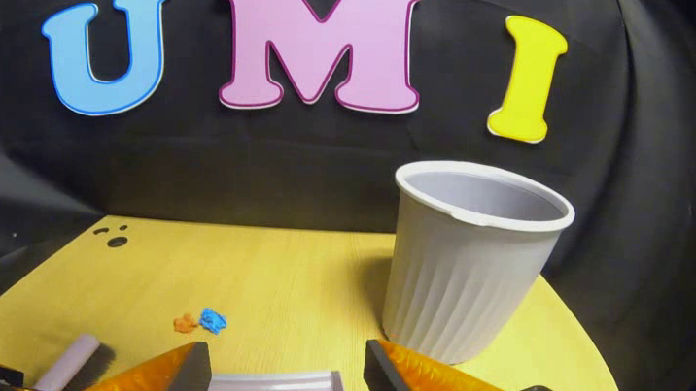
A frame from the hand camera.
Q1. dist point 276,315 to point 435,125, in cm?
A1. Roughly 47.7 centimeters.

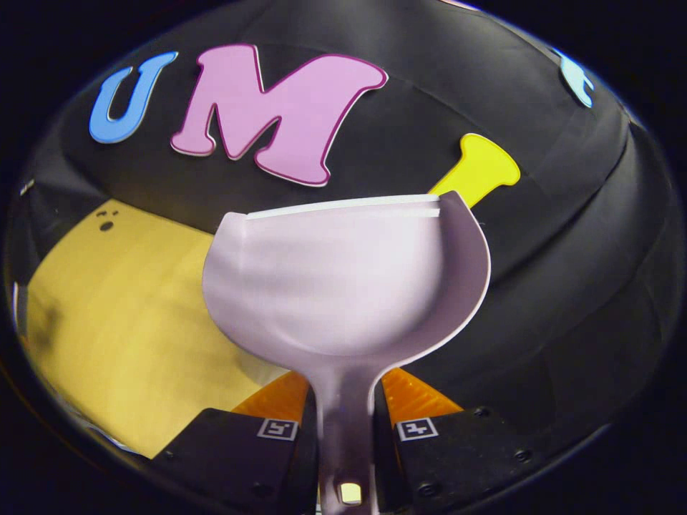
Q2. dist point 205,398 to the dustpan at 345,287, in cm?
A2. Roughly 30.7 centimeters.

